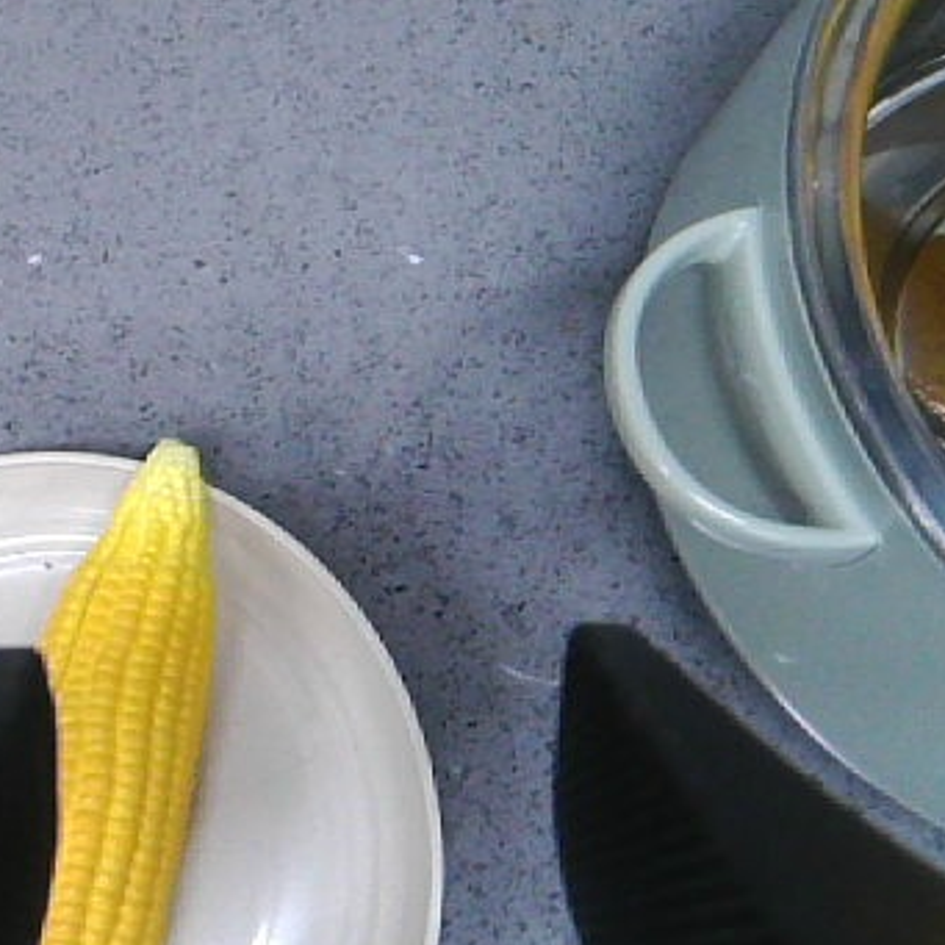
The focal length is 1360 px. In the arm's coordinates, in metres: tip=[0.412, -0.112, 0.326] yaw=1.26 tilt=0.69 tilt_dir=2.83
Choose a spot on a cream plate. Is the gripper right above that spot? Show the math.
Cream plate: at (308, 904)
Where the gripper would land: (282, 788)
Offset right in the image ≈ 0.007 m
Offset up in the image ≈ -0.028 m
Image right, in the arm's axes = (cos(yaw), sin(yaw)) = (cos(1.26), sin(1.26)) = (0.306, 0.952)
Image up, in the arm's axes = (-sin(yaw), cos(yaw)) = (-0.952, 0.306)
Move = offset right · image right + offset up · image up = 0.007 · (0.306, 0.952) + (-0.028) · (-0.952, 0.306) = (0.029, -0.002) m
Goal = tip + move = (0.412, -0.112) + (0.029, -0.002) = (0.441, -0.114) m
Length of the move = √(0.029² + (-0.002)²) = 0.029 m
Lined up (within 0.02 m)? 0.029 ≥ 0.02, so no
